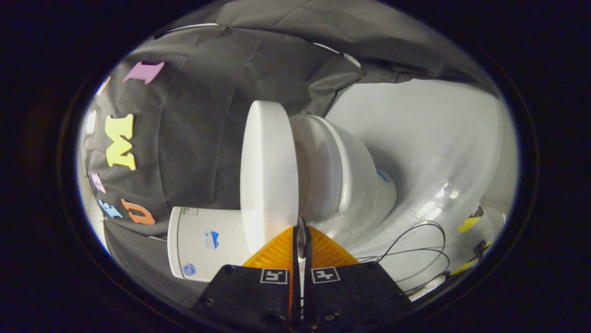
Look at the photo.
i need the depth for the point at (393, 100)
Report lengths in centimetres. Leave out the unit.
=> 52
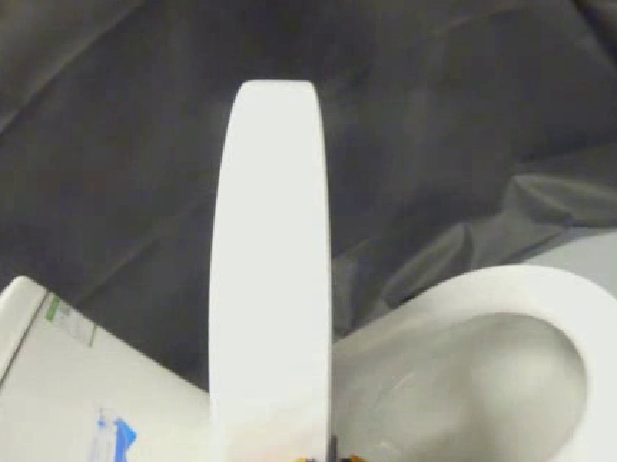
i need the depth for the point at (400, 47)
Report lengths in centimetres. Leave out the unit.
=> 83
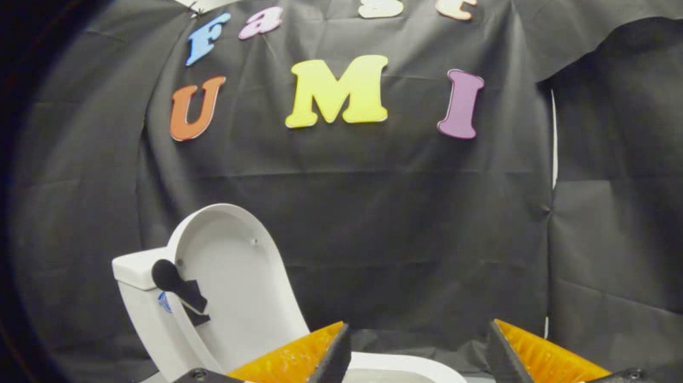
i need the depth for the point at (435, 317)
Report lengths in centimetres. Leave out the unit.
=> 100
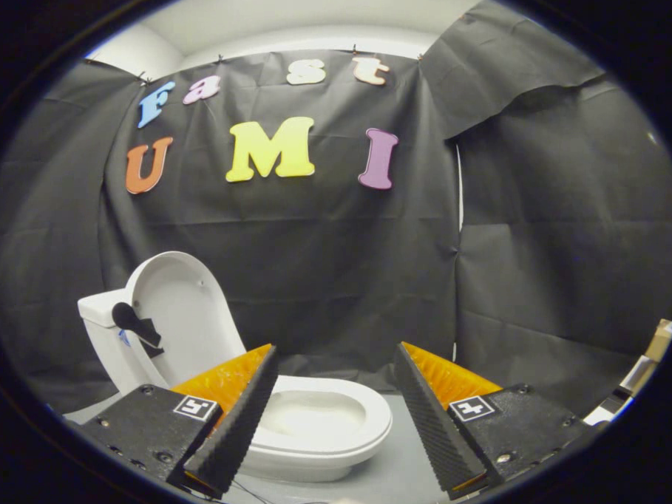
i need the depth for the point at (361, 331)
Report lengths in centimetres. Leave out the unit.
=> 110
